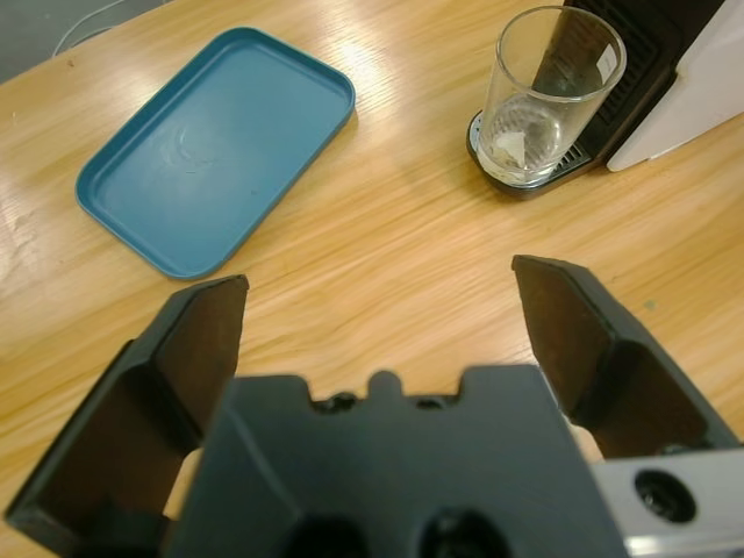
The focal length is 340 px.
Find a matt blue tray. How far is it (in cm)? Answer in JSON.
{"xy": [194, 171], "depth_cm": 31.1}
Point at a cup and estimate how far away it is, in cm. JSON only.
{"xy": [559, 64], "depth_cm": 23.1}
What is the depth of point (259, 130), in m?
0.319
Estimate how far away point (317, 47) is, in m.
0.344
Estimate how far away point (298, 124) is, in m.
0.319
